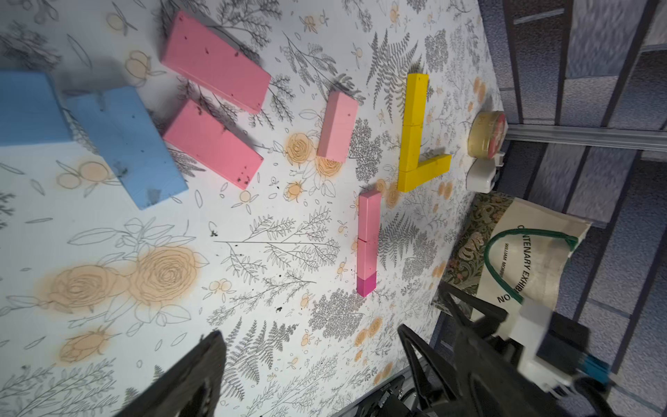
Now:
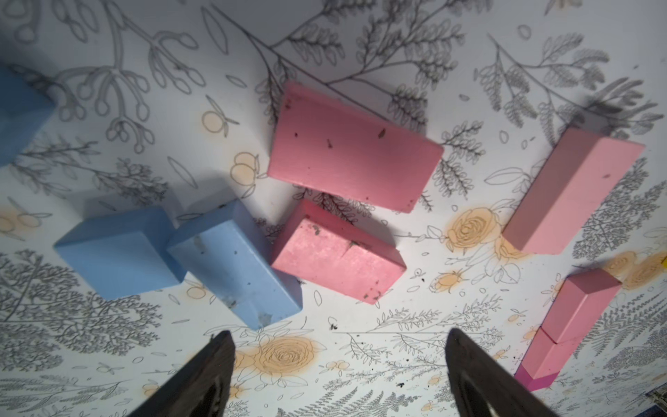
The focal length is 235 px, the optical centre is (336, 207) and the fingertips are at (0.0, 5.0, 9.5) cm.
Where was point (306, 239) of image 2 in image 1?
[191, 117]
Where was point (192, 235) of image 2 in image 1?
[95, 91]
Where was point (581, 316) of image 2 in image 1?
[370, 216]
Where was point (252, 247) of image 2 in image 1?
[148, 116]
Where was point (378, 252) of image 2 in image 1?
[243, 141]
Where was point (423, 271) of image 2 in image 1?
[277, 180]
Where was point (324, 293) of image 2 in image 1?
[204, 193]
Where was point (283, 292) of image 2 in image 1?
[173, 166]
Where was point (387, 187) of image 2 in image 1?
[243, 90]
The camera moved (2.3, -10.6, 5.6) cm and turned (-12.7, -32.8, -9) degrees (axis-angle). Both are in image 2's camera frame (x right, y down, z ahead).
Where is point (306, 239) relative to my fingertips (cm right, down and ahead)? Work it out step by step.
In image 1: (191, 117)
Lens distortion: small
Corrected for the turn = (191, 117) rotated by (12.7, 32.8, 9) degrees = (352, 58)
Disparity in y = 58 − 239 = -181 px
Pixels from centre = 58 − 207 = -149 px
Depth = (focal length × move down − pixels from centre × move ahead) ÷ disparity = (235 × (-10.6) − (-149) × 5.6) ÷ (-181) = (-2491 − (-834.4)) ÷ (-181) = -1656.6 ÷ (-181) = 9.2 cm
Right of the camera = (x − centre x) × depth ÷ focal length = (306 − 336) × 9.2 ÷ 235 = -1.2 cm
Down from the camera = (y − centre y) × depth ÷ focal length = (239 − 207) × 9.2 ÷ 235 = 1.3 cm
Offset = (right, down, depth) − fingertips = (-1.2, 1.3, 9.2) − (0.0, 5.0, 9.5) = (-1.2, -3.7, -0.3) cm
Would the fingertips close on that exact spot? no
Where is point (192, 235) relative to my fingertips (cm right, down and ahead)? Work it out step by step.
In image 1: (95, 91)
Lens distortion: small
Corrected for the turn = (95, 91) rotated by (12.7, 32.8, 9) degrees = (287, 43)
Disparity in y = 43 − 235 = -192 px
Pixels from centre = 43 − 207 = -164 px
Depth = (focal length × move down − pixels from centre × move ahead) ÷ disparity = (235 × (-10.6) − (-164) × 5.6) ÷ (-192) = (-2491 − (-918.4)) ÷ (-192) = -1572.6 ÷ (-192) = 8.2 cm
Right of the camera = (x − centre x) × depth ÷ focal length = (192 − 336) × 8.2 ÷ 235 = -5.0 cm
Down from the camera = (y − centre y) × depth ÷ focal length = (235 − 207) × 8.2 ÷ 235 = 1.0 cm
Offset = (right, down, depth) − fingertips = (-5.0, 1.0, 8.2) − (0.0, 5.0, 9.5) = (-5.0, -4.0, -1.3) cm
Would the fingertips close on that exact spot? no
